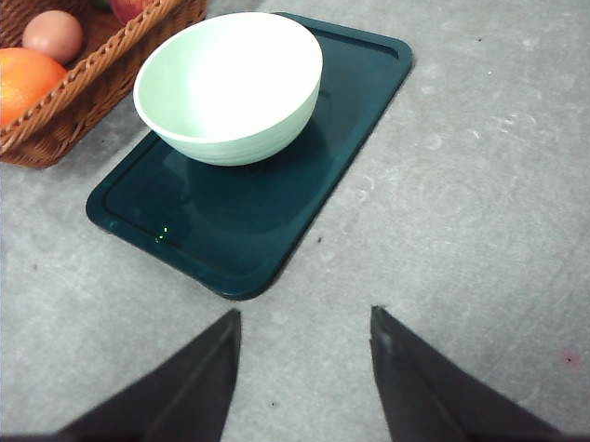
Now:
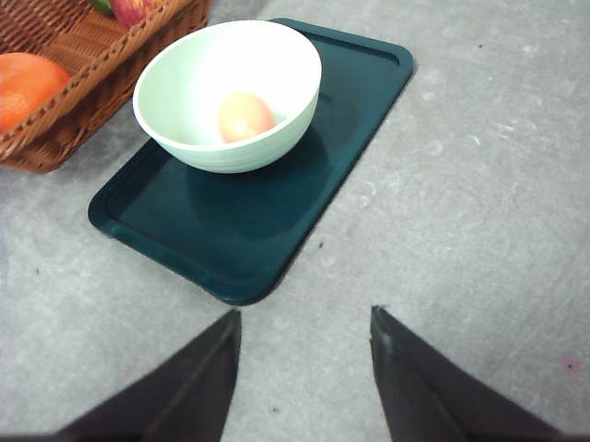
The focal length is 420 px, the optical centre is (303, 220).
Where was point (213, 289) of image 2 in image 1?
[212, 284]
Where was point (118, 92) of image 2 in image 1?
[116, 87]
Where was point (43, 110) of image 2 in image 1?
[39, 105]
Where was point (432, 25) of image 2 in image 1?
[431, 19]
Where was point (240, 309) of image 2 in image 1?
[239, 306]
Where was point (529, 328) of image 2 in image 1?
[529, 322]
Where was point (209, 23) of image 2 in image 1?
[208, 17]
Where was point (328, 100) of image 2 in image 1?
[327, 95]
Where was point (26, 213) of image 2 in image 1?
[24, 209]
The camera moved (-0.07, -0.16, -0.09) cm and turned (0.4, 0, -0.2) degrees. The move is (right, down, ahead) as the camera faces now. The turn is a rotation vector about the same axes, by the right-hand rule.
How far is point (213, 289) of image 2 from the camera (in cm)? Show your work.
In image 1: (212, 284)
Lens distortion: small
With the camera's turn undone = (212, 284) rotated by (-0.4, 0, 0.2) degrees = (212, 287)
Parallax in y = 287 − 289 = -2 px, too small to triangulate
Estimated depth ≈ 27.0 cm
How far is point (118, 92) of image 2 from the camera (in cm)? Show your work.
In image 1: (116, 87)
Lens distortion: small
With the camera's turn undone = (116, 87) rotated by (-0.4, 0, 0.2) degrees = (117, 90)
Parallax in y = 90 − 92 = -2 px, too small to triangulate
Estimated depth ≈ 37.1 cm
